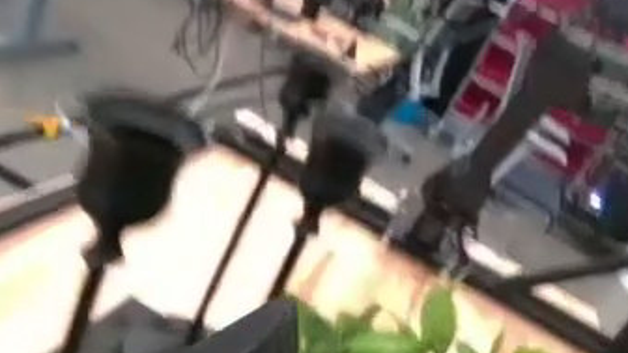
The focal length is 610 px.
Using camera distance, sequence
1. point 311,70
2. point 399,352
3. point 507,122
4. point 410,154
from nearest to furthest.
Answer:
point 399,352
point 311,70
point 507,122
point 410,154

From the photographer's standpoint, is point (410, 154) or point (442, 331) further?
point (410, 154)

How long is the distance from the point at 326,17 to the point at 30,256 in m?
2.20

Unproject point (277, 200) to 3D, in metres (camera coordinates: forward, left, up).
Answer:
(0.925, 0.050, -0.038)

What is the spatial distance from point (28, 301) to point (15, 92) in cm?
247.0

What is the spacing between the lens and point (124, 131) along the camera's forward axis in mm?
163

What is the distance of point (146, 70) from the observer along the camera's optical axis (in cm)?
354.5

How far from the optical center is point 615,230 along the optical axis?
3980 mm

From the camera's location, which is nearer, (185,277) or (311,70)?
(311,70)

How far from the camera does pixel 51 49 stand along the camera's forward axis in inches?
130.88

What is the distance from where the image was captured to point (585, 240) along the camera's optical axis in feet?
13.43

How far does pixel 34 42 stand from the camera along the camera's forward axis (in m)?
3.19

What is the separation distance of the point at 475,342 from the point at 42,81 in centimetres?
267.6

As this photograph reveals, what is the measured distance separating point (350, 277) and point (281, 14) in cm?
177.0

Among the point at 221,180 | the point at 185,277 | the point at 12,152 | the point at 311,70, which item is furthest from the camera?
the point at 12,152

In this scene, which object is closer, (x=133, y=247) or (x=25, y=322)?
(x=25, y=322)

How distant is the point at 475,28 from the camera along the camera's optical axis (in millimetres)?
4520

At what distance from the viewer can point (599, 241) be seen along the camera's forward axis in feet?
13.27

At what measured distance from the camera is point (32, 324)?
21.59 inches

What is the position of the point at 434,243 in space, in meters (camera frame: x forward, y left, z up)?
(0.947, -0.193, -0.107)

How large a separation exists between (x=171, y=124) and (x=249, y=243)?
2.052 ft

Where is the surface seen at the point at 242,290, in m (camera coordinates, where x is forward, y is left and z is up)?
(0.698, 0.078, -0.129)

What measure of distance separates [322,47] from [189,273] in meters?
1.68
